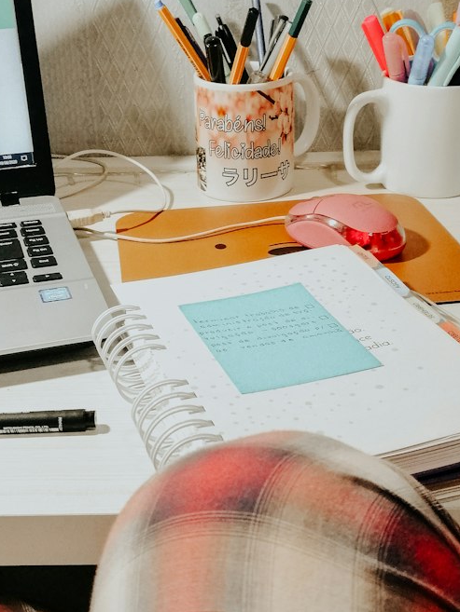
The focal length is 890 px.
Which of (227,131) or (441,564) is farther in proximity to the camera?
(227,131)

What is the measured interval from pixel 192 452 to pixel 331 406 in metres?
0.13

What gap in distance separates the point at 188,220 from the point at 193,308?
0.22 meters

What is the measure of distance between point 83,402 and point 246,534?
24cm

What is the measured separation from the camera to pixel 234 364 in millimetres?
578

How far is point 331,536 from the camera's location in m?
0.38

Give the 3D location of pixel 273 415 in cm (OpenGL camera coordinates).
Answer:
(3, -6, -53)

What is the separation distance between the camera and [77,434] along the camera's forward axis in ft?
1.85

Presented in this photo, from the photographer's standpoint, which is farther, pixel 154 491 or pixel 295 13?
pixel 295 13

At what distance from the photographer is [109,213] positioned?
878 millimetres

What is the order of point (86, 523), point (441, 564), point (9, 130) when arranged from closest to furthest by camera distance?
point (441, 564) < point (86, 523) < point (9, 130)

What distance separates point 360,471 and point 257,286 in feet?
0.97

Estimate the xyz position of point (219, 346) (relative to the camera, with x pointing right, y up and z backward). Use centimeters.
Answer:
(-1, -3, -60)

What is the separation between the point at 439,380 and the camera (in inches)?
21.6

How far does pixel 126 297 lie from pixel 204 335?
97 millimetres

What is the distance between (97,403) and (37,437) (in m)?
0.05

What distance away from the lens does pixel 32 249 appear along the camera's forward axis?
731mm

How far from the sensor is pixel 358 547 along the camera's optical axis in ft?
1.23

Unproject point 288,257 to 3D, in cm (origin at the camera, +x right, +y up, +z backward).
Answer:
(5, 4, -72)

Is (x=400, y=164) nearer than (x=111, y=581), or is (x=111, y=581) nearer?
(x=111, y=581)

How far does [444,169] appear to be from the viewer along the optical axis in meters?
0.87

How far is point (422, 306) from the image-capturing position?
65 centimetres

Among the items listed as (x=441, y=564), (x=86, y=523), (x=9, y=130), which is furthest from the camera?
(x=9, y=130)
